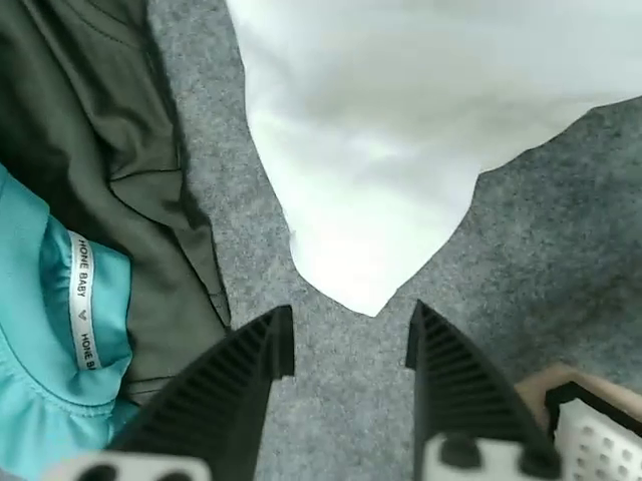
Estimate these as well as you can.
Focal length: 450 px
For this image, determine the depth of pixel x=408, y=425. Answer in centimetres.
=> The camera is 23.7 centimetres from pixel x=408, y=425.
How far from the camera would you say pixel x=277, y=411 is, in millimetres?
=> Its depth is about 247 millimetres.
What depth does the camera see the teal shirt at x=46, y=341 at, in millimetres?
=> Maybe 206 millimetres.
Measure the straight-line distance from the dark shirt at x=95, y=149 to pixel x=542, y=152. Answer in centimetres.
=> Around 19.5 centimetres.
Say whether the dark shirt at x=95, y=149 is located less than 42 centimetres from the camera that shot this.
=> Yes.
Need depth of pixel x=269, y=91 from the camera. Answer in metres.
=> I'd estimate 0.188 metres.
